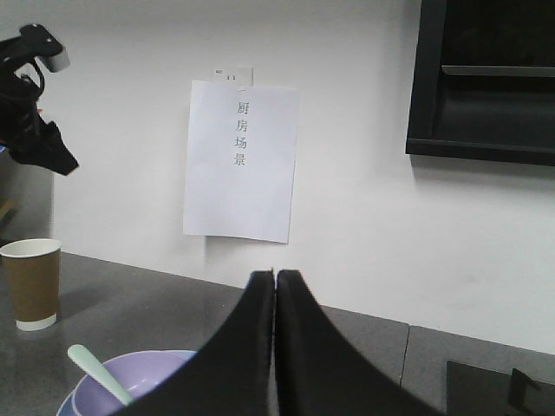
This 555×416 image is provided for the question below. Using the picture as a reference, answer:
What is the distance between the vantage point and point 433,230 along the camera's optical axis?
76.1 cm

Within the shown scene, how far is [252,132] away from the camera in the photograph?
0.82 metres

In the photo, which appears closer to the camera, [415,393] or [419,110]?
[415,393]

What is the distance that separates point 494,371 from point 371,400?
717mm

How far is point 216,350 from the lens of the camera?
0.08 metres

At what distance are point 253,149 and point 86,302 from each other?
1.386ft

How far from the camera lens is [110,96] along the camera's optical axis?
931mm

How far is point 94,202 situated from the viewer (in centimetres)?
99.0

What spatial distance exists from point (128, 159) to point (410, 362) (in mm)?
687

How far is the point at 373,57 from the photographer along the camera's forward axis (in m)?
0.74

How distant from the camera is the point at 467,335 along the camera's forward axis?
769 millimetres

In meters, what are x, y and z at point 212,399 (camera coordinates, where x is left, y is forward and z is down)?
(0.010, 0.060, 0.029)

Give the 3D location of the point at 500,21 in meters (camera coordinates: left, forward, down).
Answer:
(-0.315, 0.627, -0.248)

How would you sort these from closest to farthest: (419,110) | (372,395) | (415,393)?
1. (372,395)
2. (415,393)
3. (419,110)

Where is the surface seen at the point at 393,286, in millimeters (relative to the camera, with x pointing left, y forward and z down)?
(-207, 801, 174)

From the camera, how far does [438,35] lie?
63.2cm

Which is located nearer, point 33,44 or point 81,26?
point 33,44

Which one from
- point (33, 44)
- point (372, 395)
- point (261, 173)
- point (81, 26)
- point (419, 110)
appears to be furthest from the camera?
point (81, 26)

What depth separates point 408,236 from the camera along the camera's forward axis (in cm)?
77.7

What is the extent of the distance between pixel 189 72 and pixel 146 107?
0.13 m

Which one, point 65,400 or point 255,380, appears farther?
point 65,400

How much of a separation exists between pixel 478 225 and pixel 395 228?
0.13 m

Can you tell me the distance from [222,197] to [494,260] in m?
0.50
